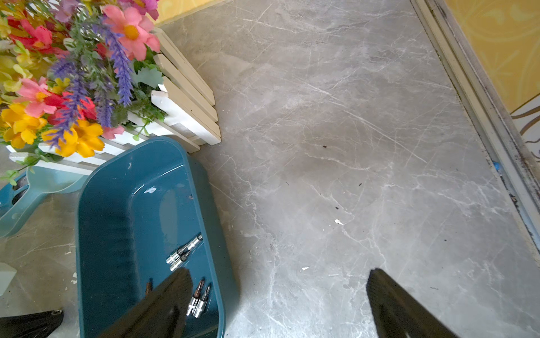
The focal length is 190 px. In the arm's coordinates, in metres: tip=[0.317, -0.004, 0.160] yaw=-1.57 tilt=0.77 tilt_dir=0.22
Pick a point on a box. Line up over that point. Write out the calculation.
Box: at (122, 222)
Going straight down, the gripper lands at: (301, 248)
Offset right in the picture: about -0.269 m
Offset up in the picture: about 0.027 m
Picture right, in the arm's axes = (cos(yaw), sin(yaw)) = (cos(-1.57), sin(-1.57)) = (0.001, -1.000)
Picture up, in the arm's axes = (-sin(yaw), cos(yaw)) = (1.000, 0.001)
Move = offset right * picture right + offset up * picture up = -0.269 * (0.001, -1.000) + 0.027 * (1.000, 0.001) = (0.027, 0.269) m
New position = tip + move = (0.317, -0.004) + (0.027, 0.269) = (0.344, 0.265) m
Length of the move = sqrt(0.027^2 + 0.269^2) = 0.270 m
Lined up already (within 0.02 m)? 0.270 >= 0.02, so no
